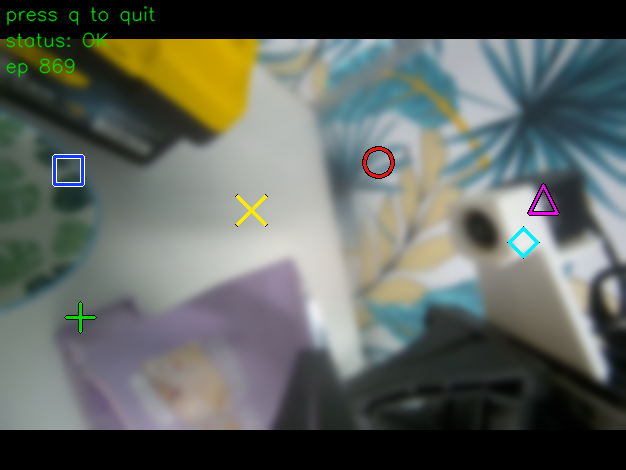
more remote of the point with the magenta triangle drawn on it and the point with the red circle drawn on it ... the point with the red circle drawn on it
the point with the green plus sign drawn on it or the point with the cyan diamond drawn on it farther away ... the point with the green plus sign drawn on it
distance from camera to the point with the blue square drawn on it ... 0.162 meters
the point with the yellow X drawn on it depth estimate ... 0.378 meters
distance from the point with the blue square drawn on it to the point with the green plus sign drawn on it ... 0.113 meters
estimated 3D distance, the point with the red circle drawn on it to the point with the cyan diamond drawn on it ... 0.570 meters
